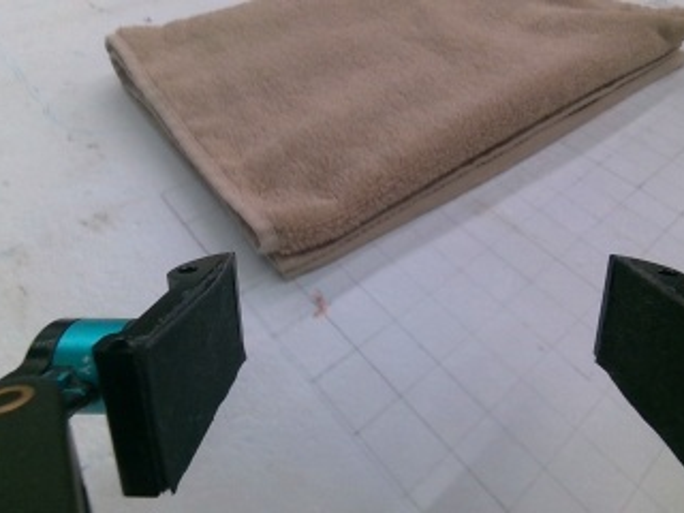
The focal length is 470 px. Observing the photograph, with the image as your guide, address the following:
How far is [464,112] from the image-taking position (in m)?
0.227

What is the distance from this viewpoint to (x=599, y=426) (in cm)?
15.3

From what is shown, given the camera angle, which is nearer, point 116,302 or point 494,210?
point 116,302

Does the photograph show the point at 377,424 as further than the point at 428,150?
No

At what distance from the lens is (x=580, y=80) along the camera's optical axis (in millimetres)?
254

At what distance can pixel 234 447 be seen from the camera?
14.8cm

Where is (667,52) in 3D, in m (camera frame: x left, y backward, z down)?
(-0.228, -0.306, -0.143)

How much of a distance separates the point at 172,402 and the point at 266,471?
8.3cm

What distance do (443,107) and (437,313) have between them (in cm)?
10.9

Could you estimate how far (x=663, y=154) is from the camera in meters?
0.255

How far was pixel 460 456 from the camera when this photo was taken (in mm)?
146

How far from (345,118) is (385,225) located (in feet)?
0.186

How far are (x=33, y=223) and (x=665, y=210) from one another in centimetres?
29.8

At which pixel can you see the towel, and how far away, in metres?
(392, 105), 0.230 metres

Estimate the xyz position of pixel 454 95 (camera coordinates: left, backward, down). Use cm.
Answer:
(-5.9, -23.8, -8.4)

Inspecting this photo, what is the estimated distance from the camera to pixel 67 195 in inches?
8.60

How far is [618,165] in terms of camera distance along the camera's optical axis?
247 millimetres

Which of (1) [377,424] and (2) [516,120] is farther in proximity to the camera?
(2) [516,120]
